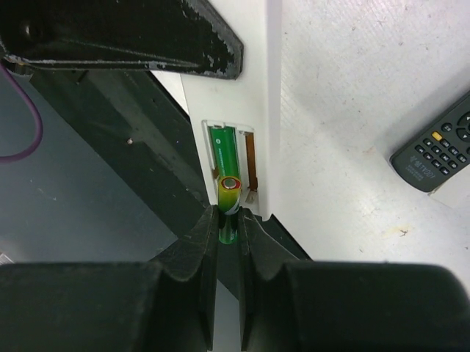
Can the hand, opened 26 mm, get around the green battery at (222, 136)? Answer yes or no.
yes
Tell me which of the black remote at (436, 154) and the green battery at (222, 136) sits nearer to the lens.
the green battery
